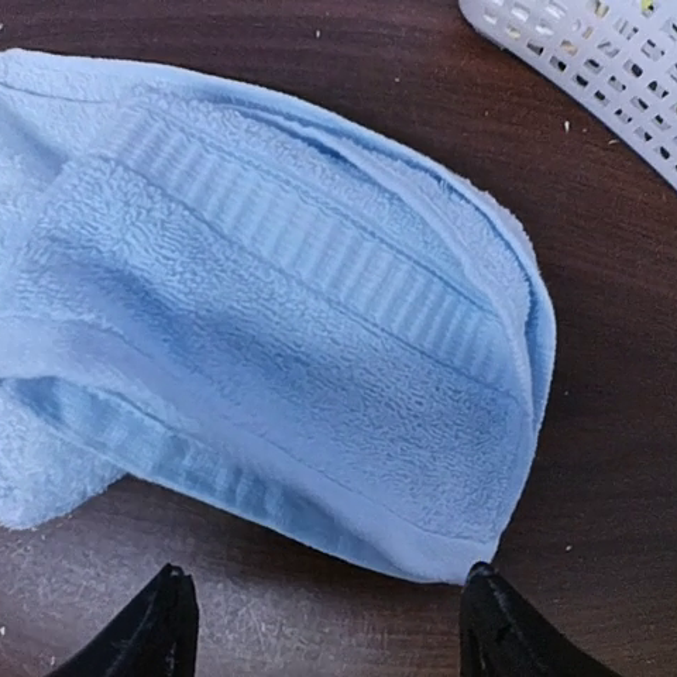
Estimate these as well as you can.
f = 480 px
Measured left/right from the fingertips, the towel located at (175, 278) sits 3.7 cm to the left.
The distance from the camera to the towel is 11.4 cm.
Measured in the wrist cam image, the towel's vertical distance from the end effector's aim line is 5.4 cm up.
